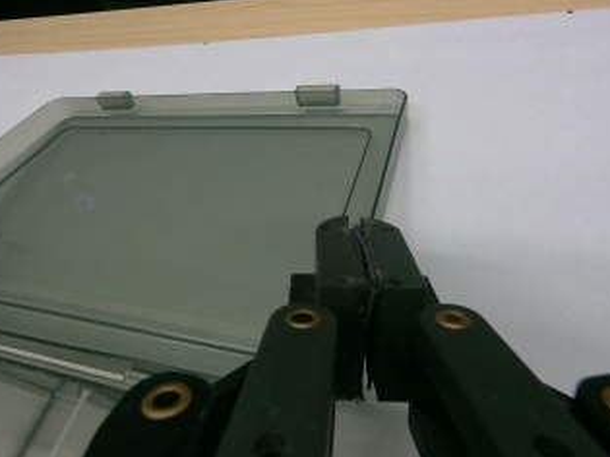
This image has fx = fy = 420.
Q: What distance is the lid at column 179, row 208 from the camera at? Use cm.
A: 18.0 centimetres
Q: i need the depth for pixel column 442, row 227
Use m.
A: 0.146 metres
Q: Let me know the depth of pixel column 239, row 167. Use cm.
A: 18.7 centimetres
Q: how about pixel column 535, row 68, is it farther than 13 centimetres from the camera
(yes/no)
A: yes
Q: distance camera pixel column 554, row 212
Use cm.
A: 13.8 centimetres
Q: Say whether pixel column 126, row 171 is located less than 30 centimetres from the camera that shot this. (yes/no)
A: yes
